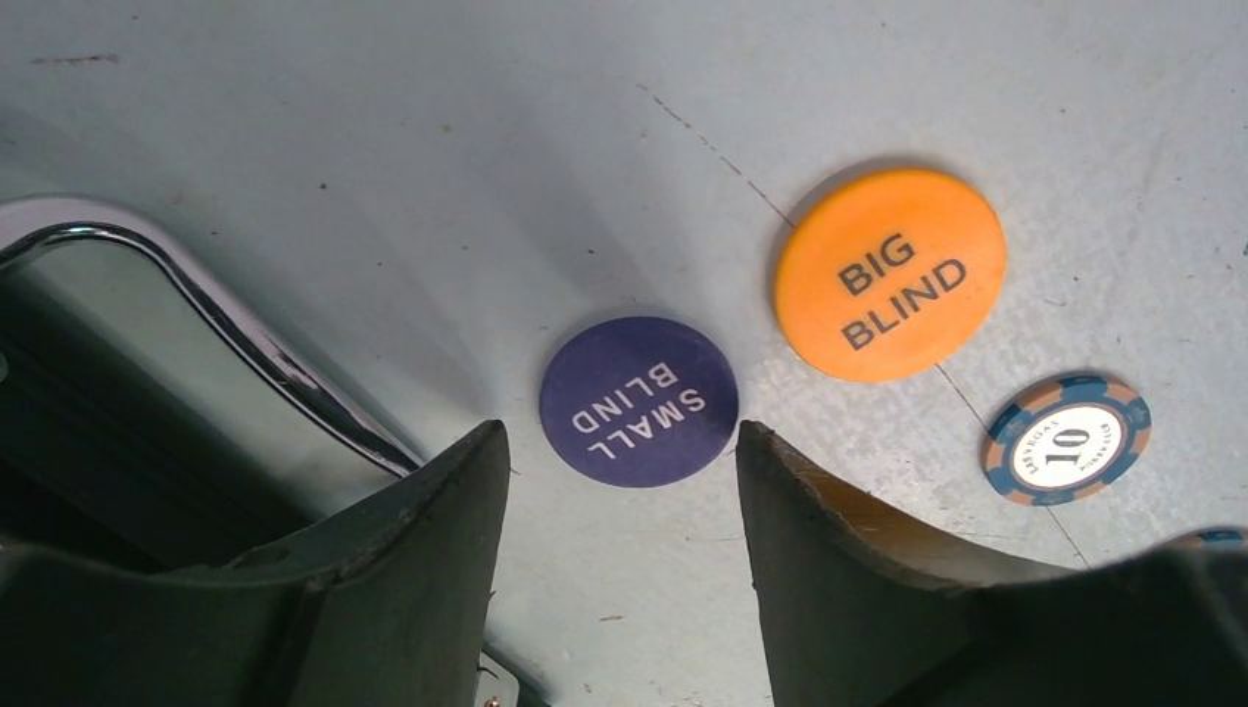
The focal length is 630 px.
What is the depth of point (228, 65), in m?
0.115
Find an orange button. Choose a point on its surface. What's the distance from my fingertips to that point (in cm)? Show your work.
Where the fingertips would meet: at (620, 431), depth ≈ 14.9 cm
Orange button: at (891, 273), depth ≈ 13.3 cm
Forward = object depth - fingertip depth = 13.3 - 14.9 = -1.6 cm
Right of the fingertips ≈ 5.7 cm
Down from the fingertips ≈ -3.5 cm
Distance = √(forward² + right² + down²) = √((-1.6)² + 5.7² + (-3.5)²) = 6.9 cm
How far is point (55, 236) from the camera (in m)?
0.118
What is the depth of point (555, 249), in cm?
13.3
